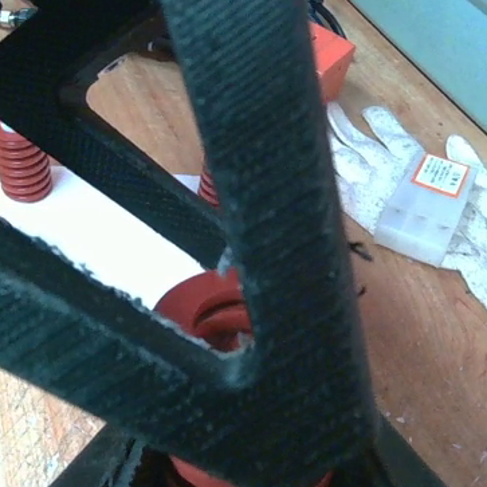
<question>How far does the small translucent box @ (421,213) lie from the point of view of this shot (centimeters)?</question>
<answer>35.4</answer>
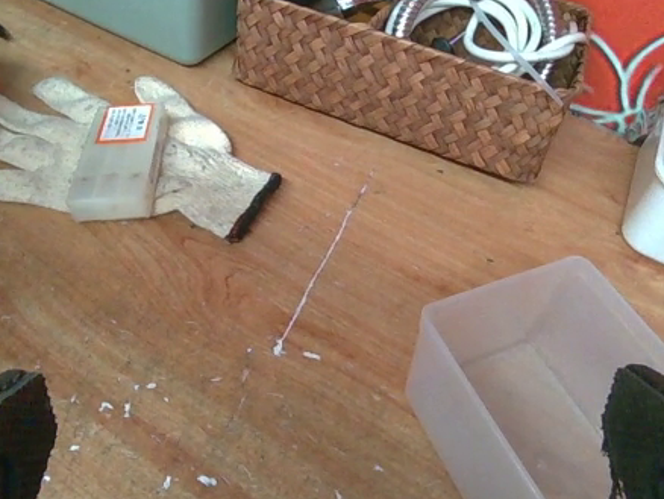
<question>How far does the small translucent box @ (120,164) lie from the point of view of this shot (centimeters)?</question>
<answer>37.3</answer>
